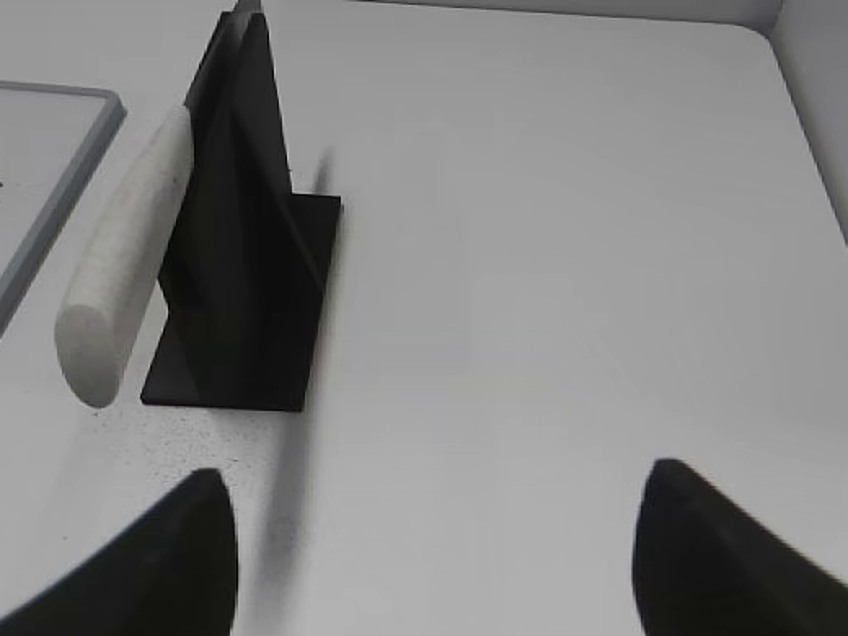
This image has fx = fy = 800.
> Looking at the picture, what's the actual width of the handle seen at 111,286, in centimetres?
2.4 centimetres
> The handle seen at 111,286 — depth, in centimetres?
That's 23.7 centimetres.
